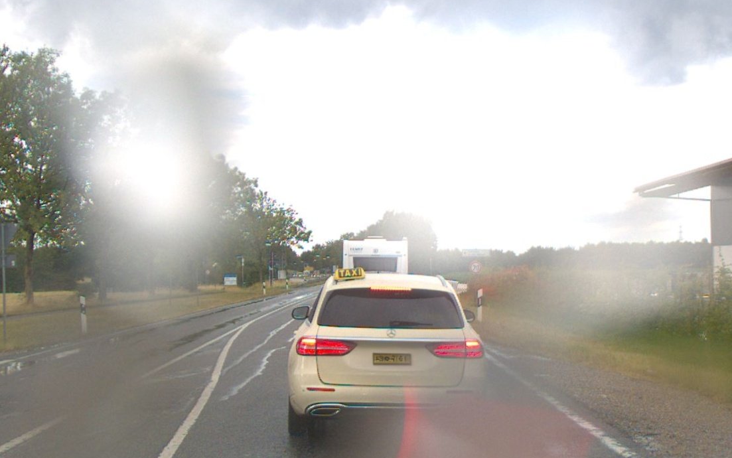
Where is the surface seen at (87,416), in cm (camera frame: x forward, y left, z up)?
(1121, 291, -188)

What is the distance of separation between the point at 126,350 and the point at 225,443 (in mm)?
12899

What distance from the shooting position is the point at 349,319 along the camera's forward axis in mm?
8986

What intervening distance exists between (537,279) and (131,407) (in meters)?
39.2

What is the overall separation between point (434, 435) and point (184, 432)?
2396 millimetres

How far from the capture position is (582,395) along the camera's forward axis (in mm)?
14123

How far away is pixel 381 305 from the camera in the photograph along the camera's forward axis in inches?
355

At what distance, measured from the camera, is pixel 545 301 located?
47.3 m

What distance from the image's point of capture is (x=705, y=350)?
887 inches

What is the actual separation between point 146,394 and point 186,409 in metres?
1.73

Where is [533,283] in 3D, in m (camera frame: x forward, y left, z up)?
(50.97, -7.99, -2.49)

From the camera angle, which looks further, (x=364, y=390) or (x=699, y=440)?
(x=699, y=440)

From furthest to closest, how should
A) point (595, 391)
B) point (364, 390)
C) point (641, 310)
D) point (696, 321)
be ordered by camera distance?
point (641, 310) → point (696, 321) → point (595, 391) → point (364, 390)

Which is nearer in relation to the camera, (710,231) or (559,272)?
(559,272)

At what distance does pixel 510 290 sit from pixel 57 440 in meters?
49.0

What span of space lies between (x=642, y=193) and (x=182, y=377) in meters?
63.3

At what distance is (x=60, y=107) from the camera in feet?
174

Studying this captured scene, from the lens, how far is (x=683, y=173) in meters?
64.3

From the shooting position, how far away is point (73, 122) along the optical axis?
2075 inches

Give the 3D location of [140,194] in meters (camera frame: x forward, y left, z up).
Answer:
(70.96, 14.87, 2.13)

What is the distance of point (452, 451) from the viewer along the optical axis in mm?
8938

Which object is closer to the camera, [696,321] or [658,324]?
[696,321]

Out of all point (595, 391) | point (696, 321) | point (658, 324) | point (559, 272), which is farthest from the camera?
point (559, 272)
